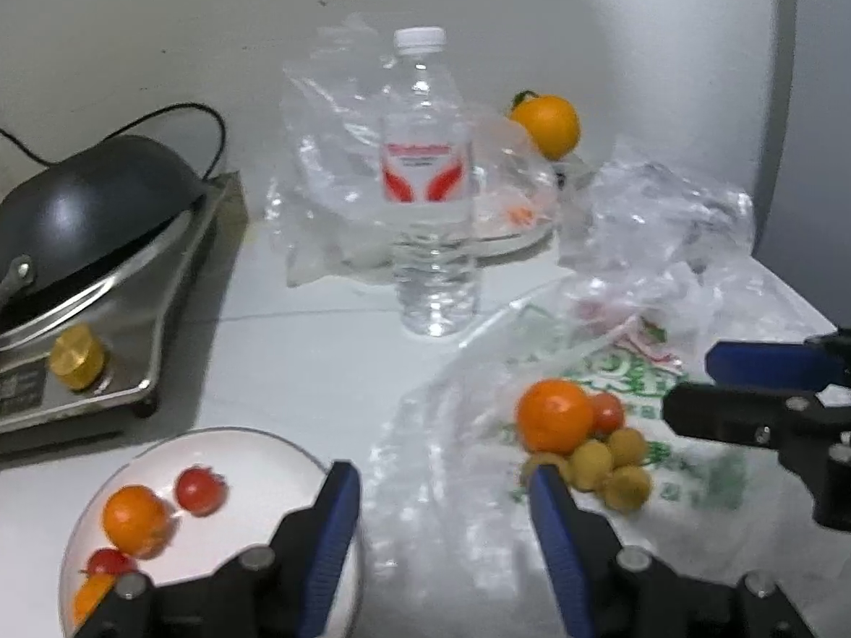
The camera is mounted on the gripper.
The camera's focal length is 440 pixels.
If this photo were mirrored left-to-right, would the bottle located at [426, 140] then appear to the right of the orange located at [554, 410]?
yes
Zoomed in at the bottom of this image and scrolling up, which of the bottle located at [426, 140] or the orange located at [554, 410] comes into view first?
the orange
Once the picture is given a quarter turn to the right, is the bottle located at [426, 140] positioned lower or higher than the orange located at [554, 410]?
higher
